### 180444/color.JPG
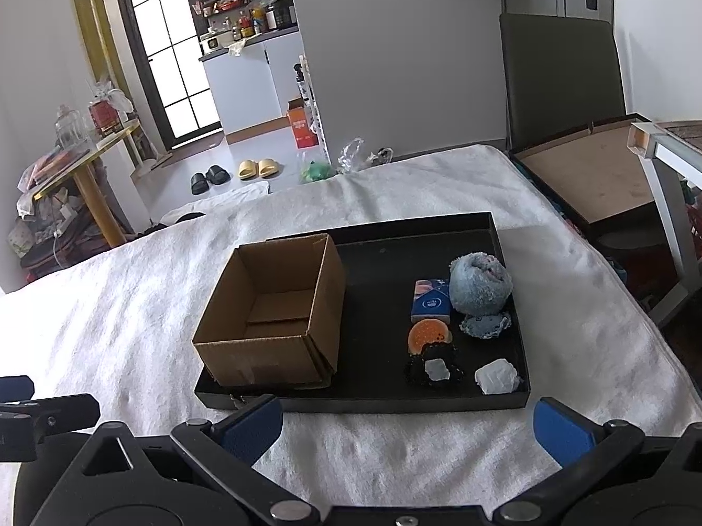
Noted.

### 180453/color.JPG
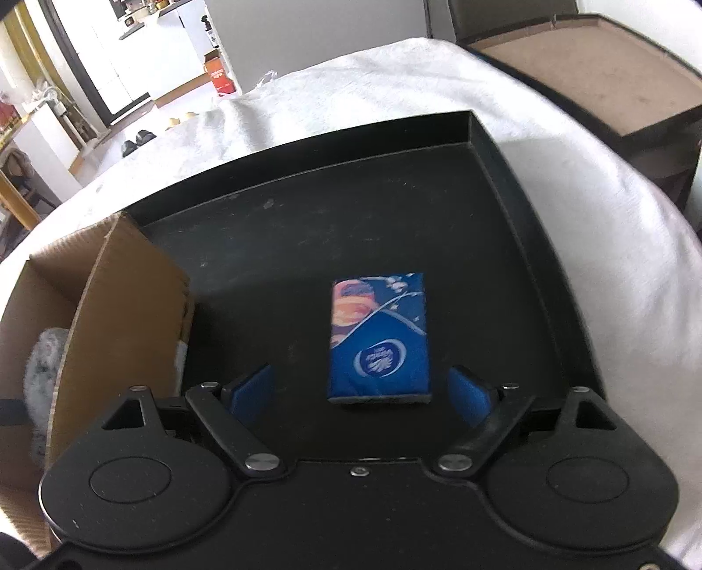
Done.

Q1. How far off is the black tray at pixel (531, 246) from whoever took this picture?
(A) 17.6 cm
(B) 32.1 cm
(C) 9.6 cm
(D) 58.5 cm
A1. (A) 17.6 cm

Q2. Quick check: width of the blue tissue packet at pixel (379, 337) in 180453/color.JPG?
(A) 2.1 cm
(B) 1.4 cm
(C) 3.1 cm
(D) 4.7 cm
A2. (D) 4.7 cm

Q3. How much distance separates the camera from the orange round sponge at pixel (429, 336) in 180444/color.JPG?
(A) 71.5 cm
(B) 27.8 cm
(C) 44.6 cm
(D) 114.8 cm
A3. (C) 44.6 cm

